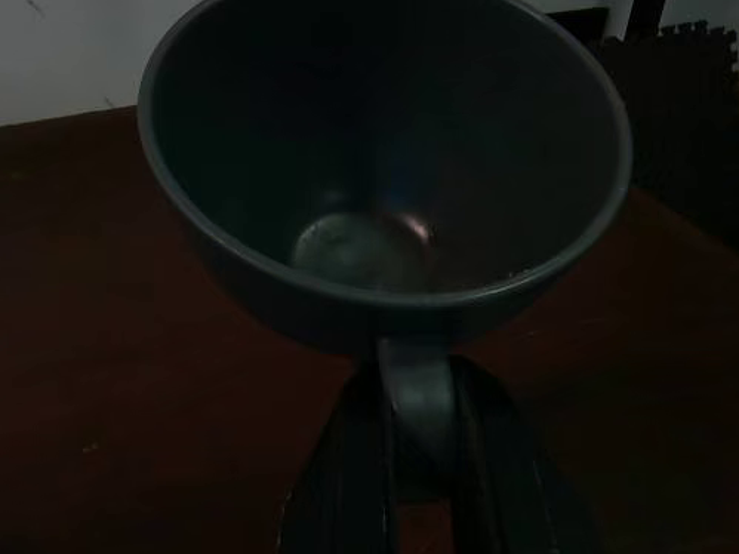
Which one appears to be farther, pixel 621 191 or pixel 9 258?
pixel 9 258

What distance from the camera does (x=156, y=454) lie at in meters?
0.254

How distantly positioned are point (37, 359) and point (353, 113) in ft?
0.795

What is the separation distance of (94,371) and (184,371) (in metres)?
0.047

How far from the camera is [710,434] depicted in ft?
0.863

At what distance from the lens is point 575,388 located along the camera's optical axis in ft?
0.931

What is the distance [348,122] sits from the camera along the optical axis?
151 mm

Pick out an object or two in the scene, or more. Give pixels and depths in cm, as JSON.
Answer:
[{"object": "bowl", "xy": [381, 144], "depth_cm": 15.6}]

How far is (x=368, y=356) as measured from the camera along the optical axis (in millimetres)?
102

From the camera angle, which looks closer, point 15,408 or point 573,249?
point 573,249

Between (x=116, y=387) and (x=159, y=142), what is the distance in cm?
22.2

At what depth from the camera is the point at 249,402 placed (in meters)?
0.278

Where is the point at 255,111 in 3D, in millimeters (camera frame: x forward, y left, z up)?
(131, 25, 36)

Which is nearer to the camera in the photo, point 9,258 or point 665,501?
point 665,501

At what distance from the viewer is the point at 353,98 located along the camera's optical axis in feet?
0.480

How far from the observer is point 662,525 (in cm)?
22.9

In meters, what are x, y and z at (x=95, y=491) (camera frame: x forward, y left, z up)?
(0.238, 0.114, -0.089)

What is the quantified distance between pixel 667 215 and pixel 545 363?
0.177 meters
